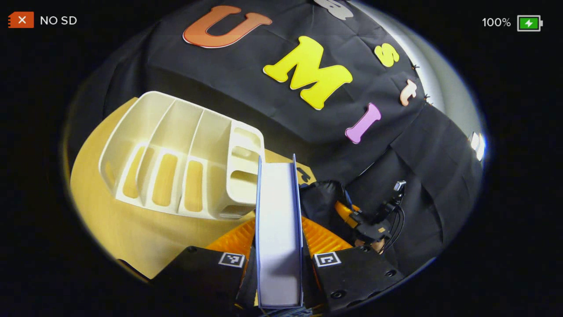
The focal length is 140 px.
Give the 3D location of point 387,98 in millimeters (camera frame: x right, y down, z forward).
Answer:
(564, -371, 508)

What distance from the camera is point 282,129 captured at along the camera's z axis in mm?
565

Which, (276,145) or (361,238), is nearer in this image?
(361,238)

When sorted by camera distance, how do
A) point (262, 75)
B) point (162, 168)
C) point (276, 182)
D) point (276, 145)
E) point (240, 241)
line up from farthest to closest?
point (276, 145), point (262, 75), point (162, 168), point (276, 182), point (240, 241)

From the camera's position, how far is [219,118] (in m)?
0.308

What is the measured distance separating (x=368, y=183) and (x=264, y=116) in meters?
0.839

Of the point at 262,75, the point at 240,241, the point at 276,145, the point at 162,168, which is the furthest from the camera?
the point at 276,145

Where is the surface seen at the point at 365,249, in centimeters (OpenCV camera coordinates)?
(5.4, 6.5, 6.0)

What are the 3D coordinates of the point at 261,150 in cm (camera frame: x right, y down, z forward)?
(-4.7, -2.9, 34.7)

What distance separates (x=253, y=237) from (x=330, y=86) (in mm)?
597

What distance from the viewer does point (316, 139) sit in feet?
2.081

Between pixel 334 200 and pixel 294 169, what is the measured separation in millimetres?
385

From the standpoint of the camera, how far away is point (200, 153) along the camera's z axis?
372 millimetres

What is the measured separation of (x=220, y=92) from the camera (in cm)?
41.7

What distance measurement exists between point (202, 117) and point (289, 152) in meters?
0.444

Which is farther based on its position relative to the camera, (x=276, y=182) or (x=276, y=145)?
(x=276, y=145)

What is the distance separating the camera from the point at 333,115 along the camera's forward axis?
1.820ft

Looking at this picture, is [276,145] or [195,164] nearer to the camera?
[195,164]

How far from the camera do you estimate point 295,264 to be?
0.081 meters

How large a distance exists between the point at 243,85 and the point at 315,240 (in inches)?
20.58

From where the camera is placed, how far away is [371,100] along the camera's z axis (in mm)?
519

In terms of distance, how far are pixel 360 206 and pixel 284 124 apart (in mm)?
960

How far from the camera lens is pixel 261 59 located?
0.366 meters
